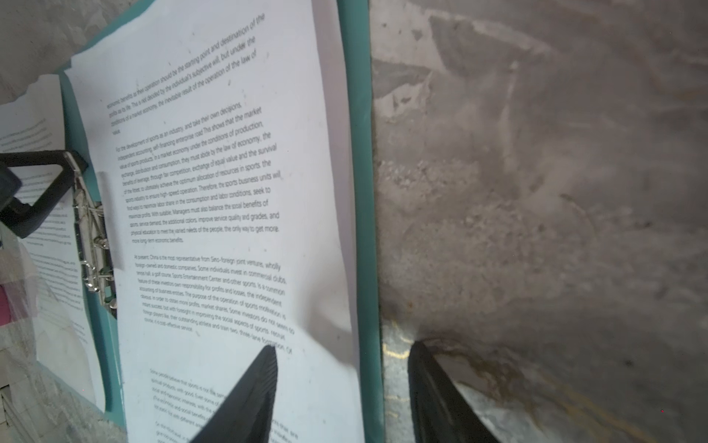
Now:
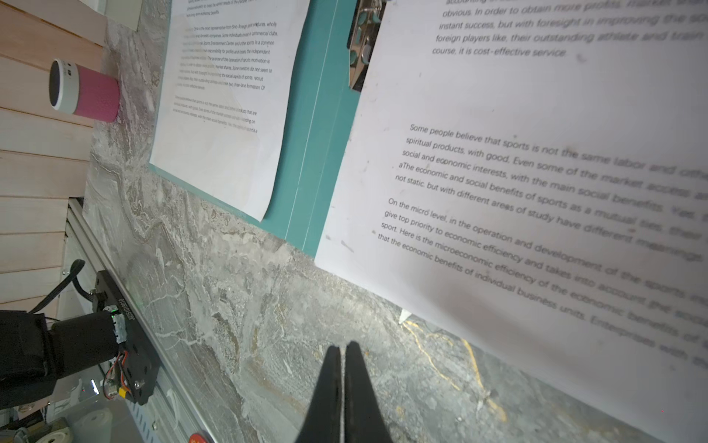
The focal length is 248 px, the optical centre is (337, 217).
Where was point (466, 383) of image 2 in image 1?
out of view
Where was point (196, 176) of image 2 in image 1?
[67, 375]
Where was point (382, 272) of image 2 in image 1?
out of view
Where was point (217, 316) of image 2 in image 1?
out of view
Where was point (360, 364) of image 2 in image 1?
on the gripper
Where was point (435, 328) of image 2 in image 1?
out of view
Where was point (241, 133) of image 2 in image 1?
[80, 342]
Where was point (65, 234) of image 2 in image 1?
[7, 423]
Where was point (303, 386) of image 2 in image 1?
out of view
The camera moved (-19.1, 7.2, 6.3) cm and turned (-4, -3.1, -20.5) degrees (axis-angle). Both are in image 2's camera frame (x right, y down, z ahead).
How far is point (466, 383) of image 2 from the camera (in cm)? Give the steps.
Match in image 1: out of view, so can't triangulate
Depth: about 12.6 cm
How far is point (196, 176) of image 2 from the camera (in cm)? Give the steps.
Match in image 1: (67, 375)
Lens distortion: small, but non-square pixels can throw off triangulation
Depth: about 24.5 cm
